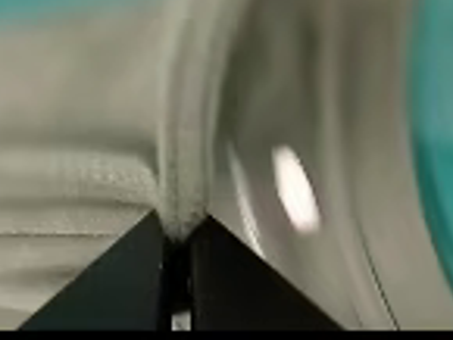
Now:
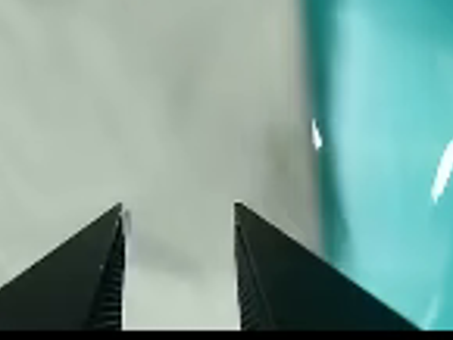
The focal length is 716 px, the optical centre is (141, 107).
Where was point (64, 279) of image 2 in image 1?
on the gripper
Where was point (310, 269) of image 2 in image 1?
on the gripper
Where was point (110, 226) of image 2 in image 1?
on the gripper
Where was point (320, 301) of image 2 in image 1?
on the gripper
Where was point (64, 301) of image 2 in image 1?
on the gripper
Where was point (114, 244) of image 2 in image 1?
on the gripper
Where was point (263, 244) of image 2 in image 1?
on the gripper
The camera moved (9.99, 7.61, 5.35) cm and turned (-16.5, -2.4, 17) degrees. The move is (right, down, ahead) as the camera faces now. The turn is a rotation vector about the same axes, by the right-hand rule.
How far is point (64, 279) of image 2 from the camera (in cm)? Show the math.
Same point in image 1: it moves with the camera, so can't triangulate
Depth: about 14.8 cm
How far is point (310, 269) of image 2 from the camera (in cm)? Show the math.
Same point in image 1: it moves with the camera, so can't triangulate
Depth: about 15.0 cm
